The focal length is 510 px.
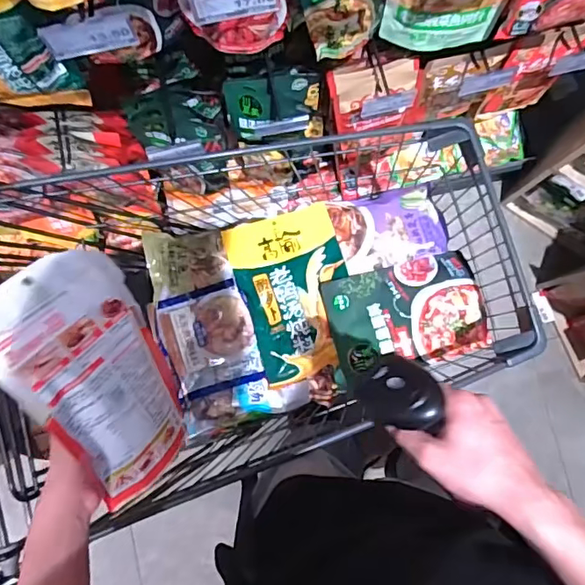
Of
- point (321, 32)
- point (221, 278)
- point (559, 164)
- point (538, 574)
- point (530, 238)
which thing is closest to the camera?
point (538, 574)

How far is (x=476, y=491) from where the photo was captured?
1.317 feet

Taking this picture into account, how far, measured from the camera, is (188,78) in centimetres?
106.4

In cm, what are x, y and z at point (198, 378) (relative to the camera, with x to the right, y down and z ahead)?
(-16.1, 14.8, 87.5)

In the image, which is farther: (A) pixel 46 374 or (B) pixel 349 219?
(B) pixel 349 219

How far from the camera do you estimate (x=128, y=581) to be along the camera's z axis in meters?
1.357

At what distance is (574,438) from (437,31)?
112.7cm

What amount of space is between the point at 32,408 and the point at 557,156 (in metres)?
1.190

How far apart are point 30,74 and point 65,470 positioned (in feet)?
2.004

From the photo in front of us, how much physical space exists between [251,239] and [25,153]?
1.498 feet

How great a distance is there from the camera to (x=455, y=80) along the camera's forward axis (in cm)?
99.8

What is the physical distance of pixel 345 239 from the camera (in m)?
0.894

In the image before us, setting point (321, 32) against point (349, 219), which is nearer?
point (321, 32)

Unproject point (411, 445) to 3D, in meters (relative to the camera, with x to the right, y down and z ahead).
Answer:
(0.104, 0.134, 0.444)

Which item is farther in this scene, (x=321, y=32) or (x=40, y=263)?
(x=321, y=32)

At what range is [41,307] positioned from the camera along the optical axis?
50.0cm

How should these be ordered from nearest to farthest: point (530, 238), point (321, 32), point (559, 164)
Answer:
point (321, 32) → point (559, 164) → point (530, 238)

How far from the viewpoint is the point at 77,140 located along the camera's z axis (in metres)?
0.940

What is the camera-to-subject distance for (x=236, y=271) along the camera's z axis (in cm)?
89.3

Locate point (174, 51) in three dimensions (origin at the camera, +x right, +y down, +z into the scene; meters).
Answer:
(-0.235, -0.480, 1.009)

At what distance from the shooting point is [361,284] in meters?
0.865

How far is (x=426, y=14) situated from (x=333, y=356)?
0.569 meters

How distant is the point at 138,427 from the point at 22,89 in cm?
59.6
